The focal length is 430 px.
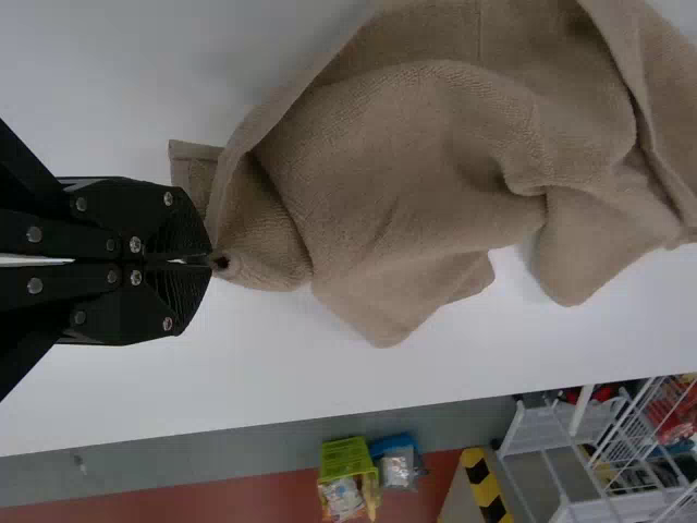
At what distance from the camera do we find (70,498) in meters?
1.879

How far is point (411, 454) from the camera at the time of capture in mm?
1956

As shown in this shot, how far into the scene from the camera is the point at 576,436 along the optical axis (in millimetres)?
2079

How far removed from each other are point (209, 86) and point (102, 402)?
0.326m

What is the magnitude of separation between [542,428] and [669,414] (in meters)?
0.776

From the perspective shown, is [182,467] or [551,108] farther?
[182,467]

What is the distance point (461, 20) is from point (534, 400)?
2.085 m

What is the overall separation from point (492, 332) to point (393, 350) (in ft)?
0.349

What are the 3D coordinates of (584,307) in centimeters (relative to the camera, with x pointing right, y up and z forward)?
(24.3, -5.2, 44.9)

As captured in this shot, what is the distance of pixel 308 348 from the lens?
1.362 feet

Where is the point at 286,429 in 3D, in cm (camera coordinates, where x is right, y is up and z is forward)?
(-28.6, -73.7, 184.2)

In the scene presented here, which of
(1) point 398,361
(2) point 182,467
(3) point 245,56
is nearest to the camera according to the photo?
(3) point 245,56

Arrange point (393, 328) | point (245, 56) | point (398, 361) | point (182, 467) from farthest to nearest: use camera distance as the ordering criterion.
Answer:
point (182, 467), point (398, 361), point (393, 328), point (245, 56)

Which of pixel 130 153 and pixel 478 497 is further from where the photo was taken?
pixel 478 497

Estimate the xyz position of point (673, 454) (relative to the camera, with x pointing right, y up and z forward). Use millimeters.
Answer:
(1704, -1046, 2265)

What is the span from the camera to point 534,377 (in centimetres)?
50.7

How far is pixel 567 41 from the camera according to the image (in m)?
0.279

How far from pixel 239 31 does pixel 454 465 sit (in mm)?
2467

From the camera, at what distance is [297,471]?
2054 mm

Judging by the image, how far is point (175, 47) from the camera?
0.249 metres

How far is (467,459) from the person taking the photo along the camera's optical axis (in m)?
2.174

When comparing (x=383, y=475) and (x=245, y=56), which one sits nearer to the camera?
(x=245, y=56)

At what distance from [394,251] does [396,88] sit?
10.3cm
